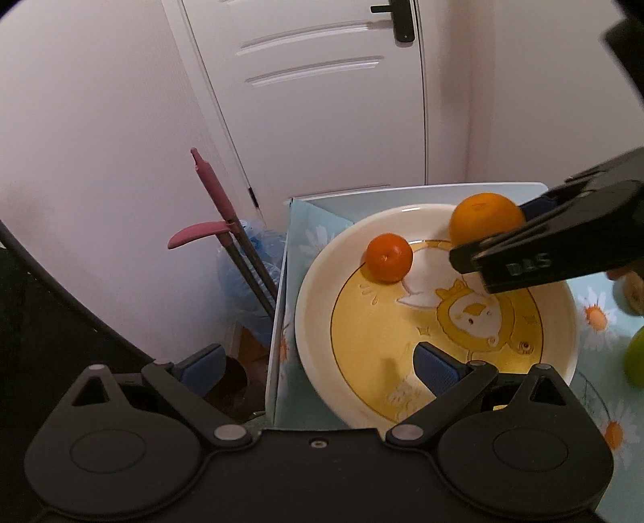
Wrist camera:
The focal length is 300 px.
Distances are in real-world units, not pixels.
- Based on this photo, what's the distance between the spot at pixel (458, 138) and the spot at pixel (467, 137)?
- about 1.7 inches
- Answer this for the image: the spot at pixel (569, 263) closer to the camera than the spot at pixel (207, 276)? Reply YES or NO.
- YES
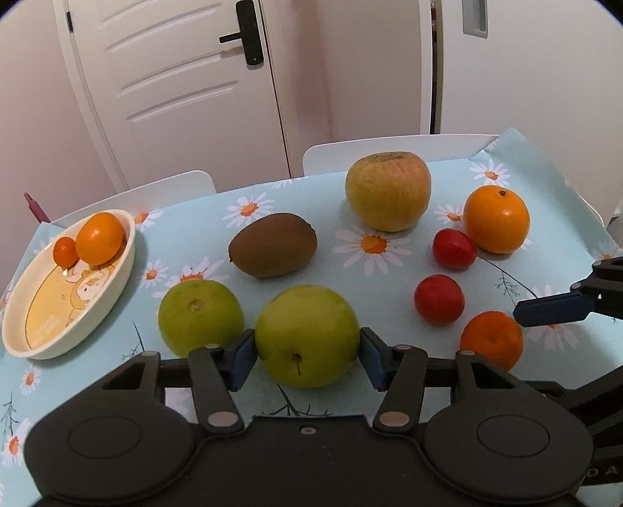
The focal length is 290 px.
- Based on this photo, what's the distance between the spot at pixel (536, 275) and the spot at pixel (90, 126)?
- about 56.1 inches
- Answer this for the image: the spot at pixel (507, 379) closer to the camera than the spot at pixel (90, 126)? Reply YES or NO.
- YES
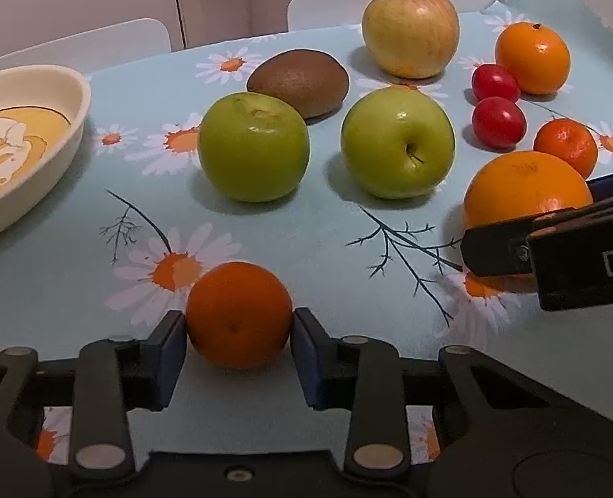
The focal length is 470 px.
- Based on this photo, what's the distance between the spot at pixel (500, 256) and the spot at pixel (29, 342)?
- about 7.2 inches
